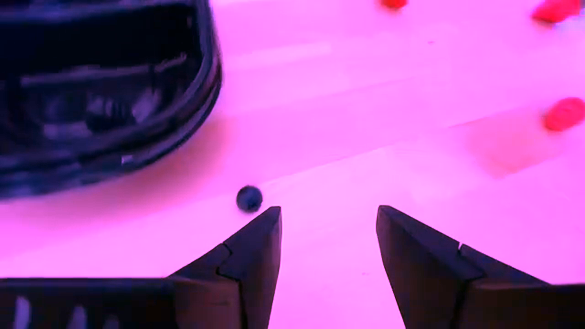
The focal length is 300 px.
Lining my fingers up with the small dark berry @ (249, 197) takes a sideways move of 37mm to the left.
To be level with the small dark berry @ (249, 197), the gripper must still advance 56mm.
